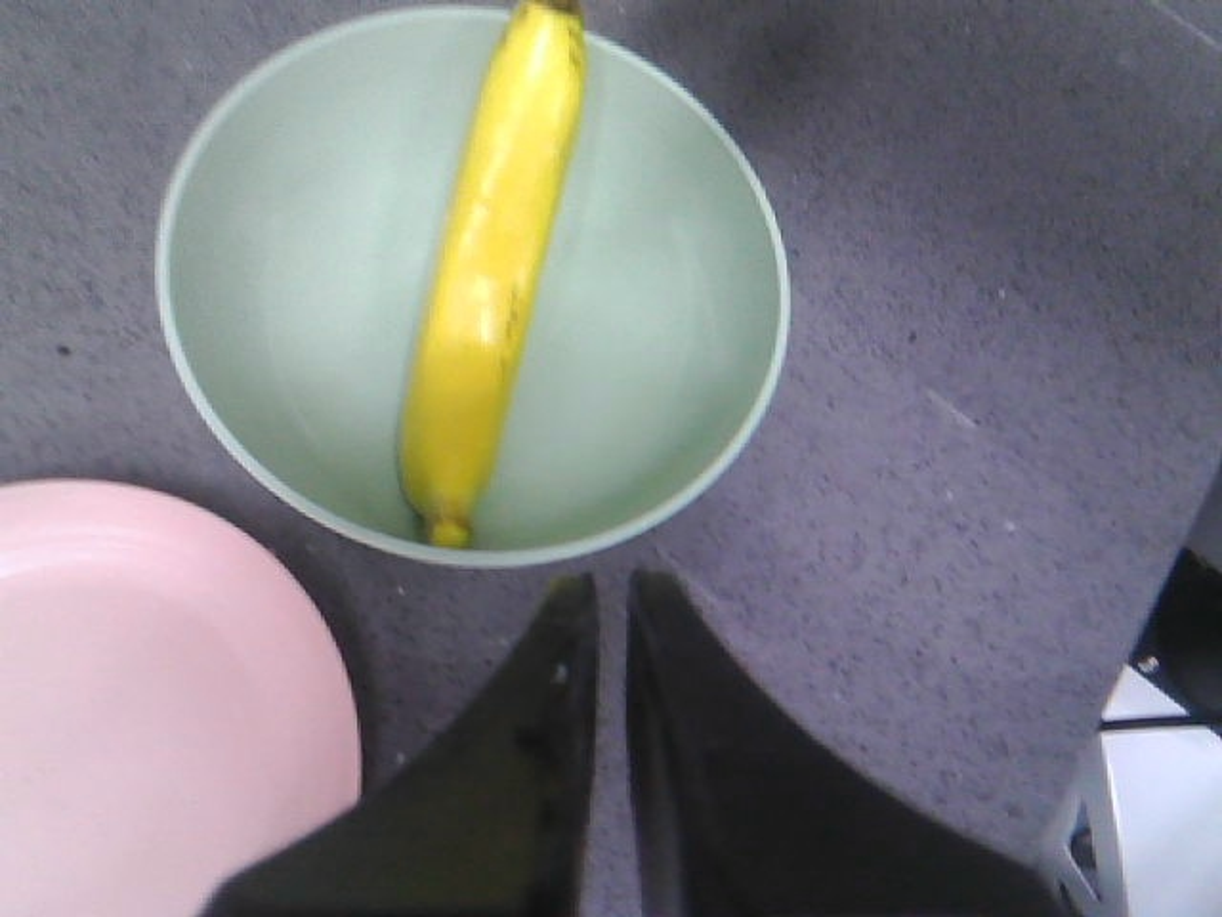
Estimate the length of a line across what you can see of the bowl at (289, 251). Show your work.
Actual size ≈ 19.2 cm
Edges: (165, 199), (778, 376)
Apparent size = sqrt((778 - 165)^2 + (376 - 199)^2) = 638 px
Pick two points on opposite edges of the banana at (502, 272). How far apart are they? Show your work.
Actual size ≈ 3.6 cm
Edges: (438, 256), (538, 281)
Apparent size = sqrt((538 - 438)^2 + (281 - 256)^2) = 103 px
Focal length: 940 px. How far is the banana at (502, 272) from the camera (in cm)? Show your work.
Distance = focal length * actual size / apparent size = 940 * 3.6 / 103 = 32.9 cm
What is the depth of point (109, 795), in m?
0.297
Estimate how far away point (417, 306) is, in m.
0.372
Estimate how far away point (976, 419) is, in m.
0.423
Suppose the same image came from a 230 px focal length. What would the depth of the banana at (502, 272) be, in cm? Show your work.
Distance = focal length * actual size / apparent size = 230 * 3.6 / 103 = 8.0 cm
